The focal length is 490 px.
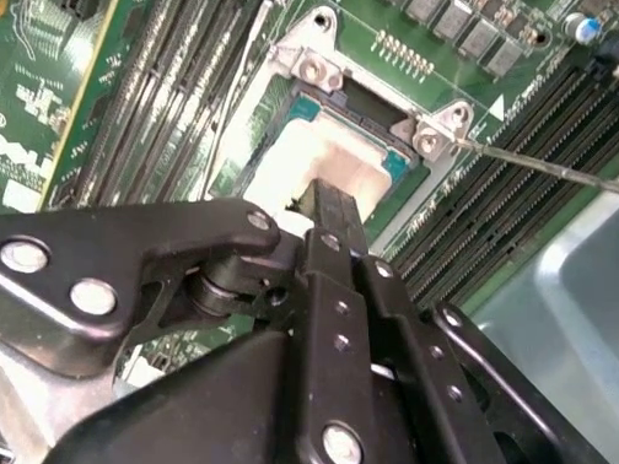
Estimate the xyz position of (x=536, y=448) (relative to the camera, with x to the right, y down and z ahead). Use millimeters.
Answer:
(46, 44, 98)

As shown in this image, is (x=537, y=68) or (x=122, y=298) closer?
(x=122, y=298)

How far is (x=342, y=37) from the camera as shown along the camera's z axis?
15.7 centimetres

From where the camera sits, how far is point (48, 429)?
0.192 feet

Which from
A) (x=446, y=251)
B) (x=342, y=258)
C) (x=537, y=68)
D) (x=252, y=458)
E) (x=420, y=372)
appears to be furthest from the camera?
(x=446, y=251)

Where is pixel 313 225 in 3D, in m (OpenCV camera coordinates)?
(0.001, -0.002, 0.141)

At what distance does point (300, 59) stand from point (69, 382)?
0.398 feet

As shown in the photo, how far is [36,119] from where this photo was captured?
171 millimetres

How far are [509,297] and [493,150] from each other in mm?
78

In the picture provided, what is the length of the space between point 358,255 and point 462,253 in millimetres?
79

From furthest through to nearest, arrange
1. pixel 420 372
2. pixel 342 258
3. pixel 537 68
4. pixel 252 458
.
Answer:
pixel 537 68, pixel 342 258, pixel 420 372, pixel 252 458

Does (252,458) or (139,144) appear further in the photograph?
(139,144)

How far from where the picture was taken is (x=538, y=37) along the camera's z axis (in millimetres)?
156

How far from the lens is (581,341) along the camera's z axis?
16.3cm

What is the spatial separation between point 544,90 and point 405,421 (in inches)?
5.11

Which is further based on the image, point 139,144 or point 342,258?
point 139,144

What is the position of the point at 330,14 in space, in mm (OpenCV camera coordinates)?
(7, -67, 152)

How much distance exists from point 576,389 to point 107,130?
0.583 ft

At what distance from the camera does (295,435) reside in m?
0.060

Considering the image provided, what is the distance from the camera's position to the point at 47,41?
158mm

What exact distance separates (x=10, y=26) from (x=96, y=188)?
2.33 inches

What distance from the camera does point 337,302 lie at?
94mm

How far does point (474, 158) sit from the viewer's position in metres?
0.177
